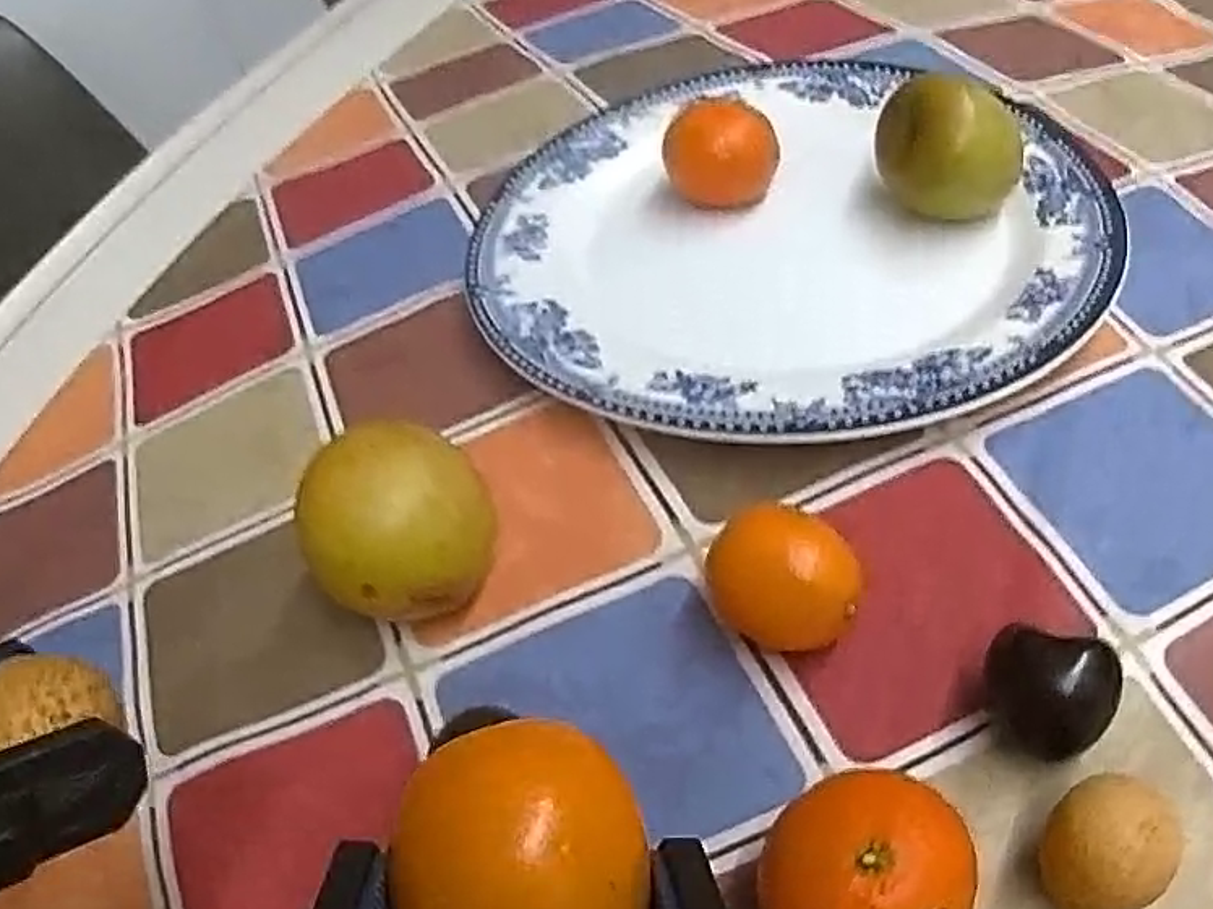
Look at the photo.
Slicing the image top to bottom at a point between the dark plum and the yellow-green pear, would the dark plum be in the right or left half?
Right
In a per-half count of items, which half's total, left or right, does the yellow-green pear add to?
Left
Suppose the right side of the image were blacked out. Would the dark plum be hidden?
Yes
